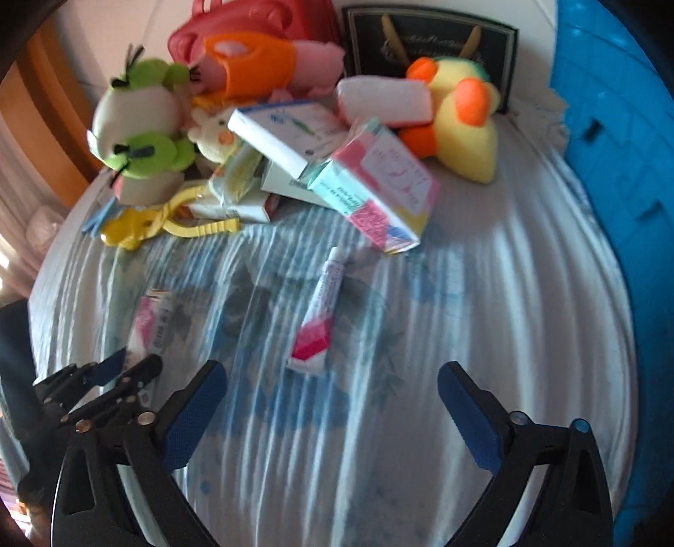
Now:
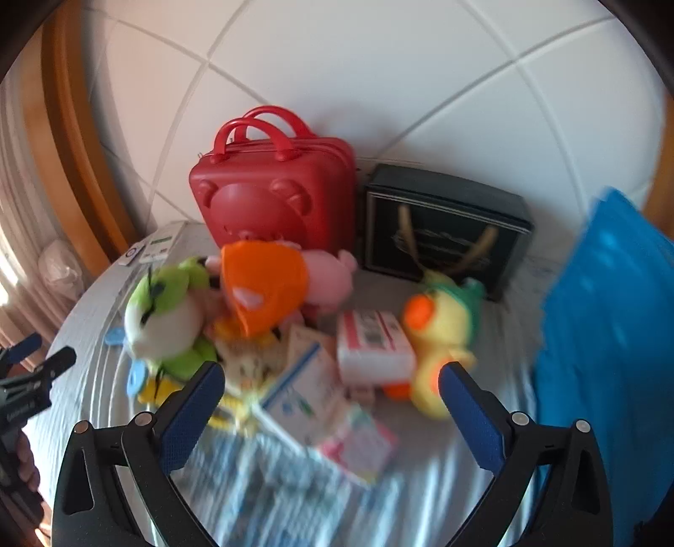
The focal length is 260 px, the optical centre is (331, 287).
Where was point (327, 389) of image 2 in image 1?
[327, 126]
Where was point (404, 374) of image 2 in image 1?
[420, 113]
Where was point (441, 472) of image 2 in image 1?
[512, 240]
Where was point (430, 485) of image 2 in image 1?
[503, 255]
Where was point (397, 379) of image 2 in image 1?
[413, 119]
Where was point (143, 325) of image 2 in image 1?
[114, 103]
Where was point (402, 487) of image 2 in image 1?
[466, 259]
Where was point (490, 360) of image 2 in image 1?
[515, 148]
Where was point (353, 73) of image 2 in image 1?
out of view
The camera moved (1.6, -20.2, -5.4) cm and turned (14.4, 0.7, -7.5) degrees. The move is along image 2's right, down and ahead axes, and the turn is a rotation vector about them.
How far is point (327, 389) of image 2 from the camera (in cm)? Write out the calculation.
Match in image 1: (327, 126)
Lens distortion: too large to triangulate
Depth by eye ≈ 27.6 cm
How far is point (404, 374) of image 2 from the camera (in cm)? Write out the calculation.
Match in image 1: (420, 113)
Lens distortion: too large to triangulate
Depth by eye ≈ 28.2 cm
